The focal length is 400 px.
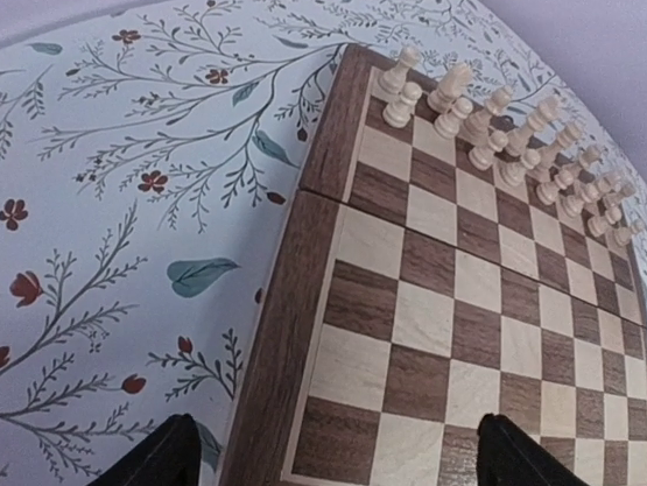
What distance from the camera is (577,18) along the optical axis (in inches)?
16.70

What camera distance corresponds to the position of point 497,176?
23.8cm

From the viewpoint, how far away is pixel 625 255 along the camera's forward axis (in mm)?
262

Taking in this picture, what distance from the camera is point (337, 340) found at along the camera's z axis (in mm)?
153

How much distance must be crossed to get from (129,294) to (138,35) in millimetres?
183

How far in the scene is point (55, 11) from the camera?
0.217m

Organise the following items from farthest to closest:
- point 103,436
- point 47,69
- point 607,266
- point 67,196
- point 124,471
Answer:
1. point 607,266
2. point 47,69
3. point 67,196
4. point 103,436
5. point 124,471

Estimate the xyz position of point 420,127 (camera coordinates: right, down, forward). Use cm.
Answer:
(5.9, -7.1, 23.2)

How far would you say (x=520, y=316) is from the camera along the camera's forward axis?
0.626ft

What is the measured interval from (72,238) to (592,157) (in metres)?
0.338

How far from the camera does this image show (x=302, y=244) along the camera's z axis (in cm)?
16.8

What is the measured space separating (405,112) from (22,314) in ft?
0.726

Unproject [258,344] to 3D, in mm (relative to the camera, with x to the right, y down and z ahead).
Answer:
(-24, 38, 143)

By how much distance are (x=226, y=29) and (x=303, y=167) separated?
5.91 inches

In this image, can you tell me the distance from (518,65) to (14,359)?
527mm

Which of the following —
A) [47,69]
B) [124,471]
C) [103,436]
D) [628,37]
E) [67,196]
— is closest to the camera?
[124,471]

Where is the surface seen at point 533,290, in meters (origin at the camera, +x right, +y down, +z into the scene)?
(0.118, 0.027, 0.203)

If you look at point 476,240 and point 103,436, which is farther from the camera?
point 476,240

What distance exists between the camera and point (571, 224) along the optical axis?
24.8cm

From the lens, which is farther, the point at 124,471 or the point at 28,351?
the point at 28,351

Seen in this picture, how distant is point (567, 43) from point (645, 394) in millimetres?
488

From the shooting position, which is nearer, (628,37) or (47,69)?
(47,69)

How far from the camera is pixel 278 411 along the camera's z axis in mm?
133
